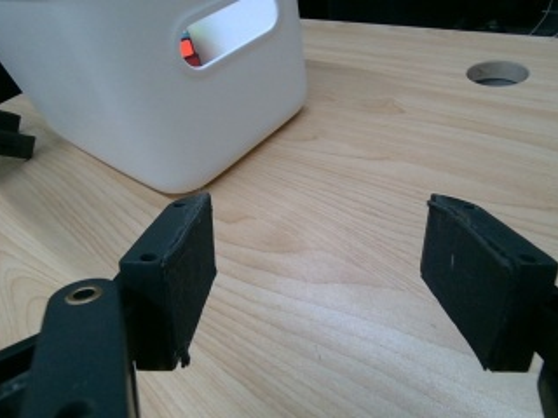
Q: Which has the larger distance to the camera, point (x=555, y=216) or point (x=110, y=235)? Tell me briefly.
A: Point (x=110, y=235) is further away.
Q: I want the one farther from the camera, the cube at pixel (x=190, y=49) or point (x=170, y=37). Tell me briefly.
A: The cube at pixel (x=190, y=49).
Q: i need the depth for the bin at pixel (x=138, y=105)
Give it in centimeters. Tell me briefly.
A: Somewhere near 22.9 cm.
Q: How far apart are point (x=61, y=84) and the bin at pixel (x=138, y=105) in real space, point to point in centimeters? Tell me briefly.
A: 7.7 cm or so.
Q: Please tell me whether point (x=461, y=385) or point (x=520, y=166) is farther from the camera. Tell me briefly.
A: My answer is point (x=520, y=166).
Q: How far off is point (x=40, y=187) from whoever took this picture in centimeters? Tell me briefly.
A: Depth: 34.6 cm.
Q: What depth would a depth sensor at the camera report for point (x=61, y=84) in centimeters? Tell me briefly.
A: Somewhere near 26.3 cm.
